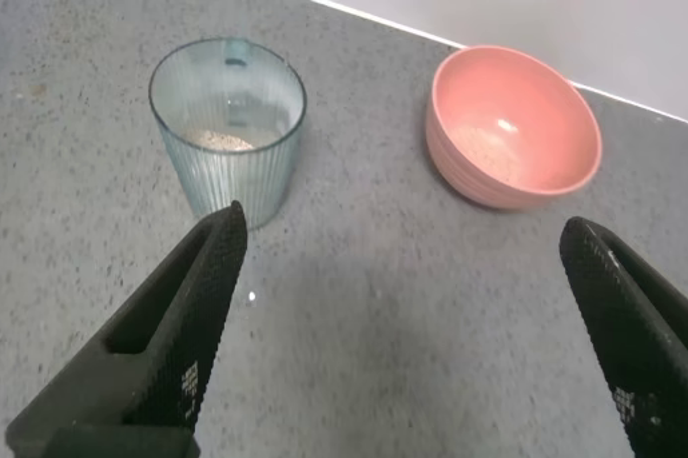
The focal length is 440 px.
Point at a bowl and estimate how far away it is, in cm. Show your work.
Location: (514, 123)
Endpoints: (425, 128), (599, 128)
Size in pixels = 599 - 425 = 174 px
Physical size ≈ 14.6 cm
Distance from the camera = focal length × physical size / size in pixels = 440 × 14.6 / 174 = 36.9 cm
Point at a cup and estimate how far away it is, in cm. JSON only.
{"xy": [227, 127], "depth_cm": 31.2}
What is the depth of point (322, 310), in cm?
31.0
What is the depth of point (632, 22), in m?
0.423
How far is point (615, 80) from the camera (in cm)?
48.3
